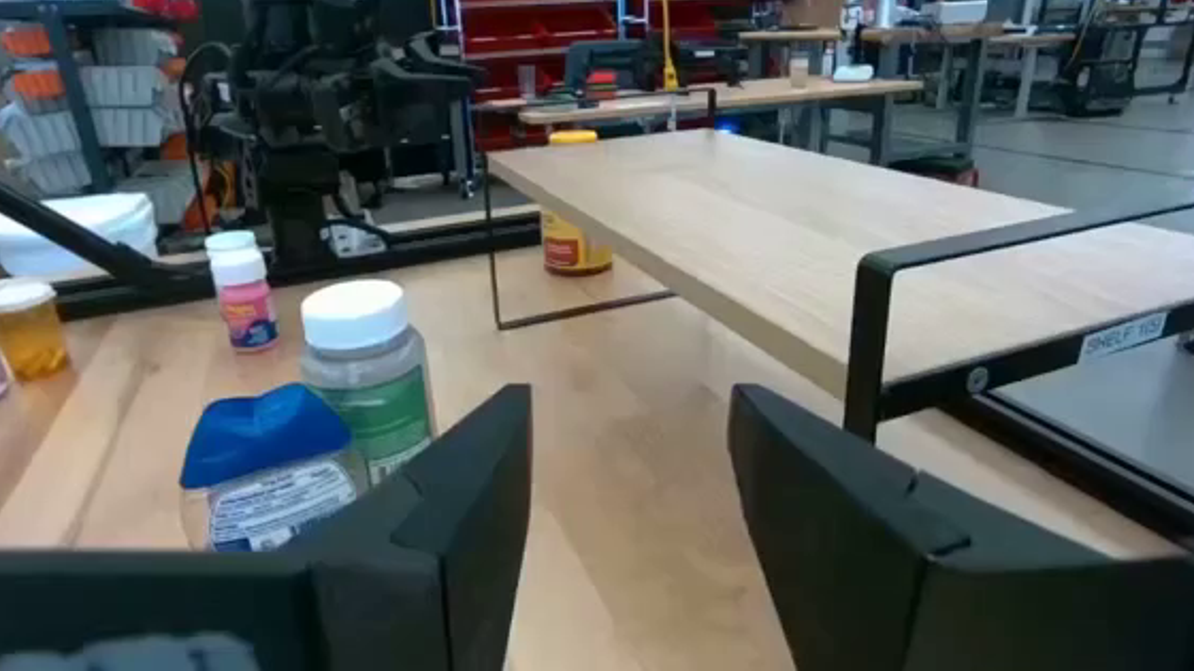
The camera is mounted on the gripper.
1. With a depth crop keeping only points farther than some threshold, which of the pink bottle at pixel (235, 267) or the white cap at pixel (355, 312) could be kept while the other is removed?
the pink bottle
2. If the image were flipped top to bottom before planning, on which side, right or left, would the white cap at pixel (355, 312) appear?
left
3. Suppose the pink bottle at pixel (235, 267) gets bumped leftward in the photo. Does that move it toward the centre?
no
4. In a 1x2 grid whose cells are indexed by decreasing x, which cell contains the pink bottle at pixel (235, 267), column 0 or column 1?
column 1
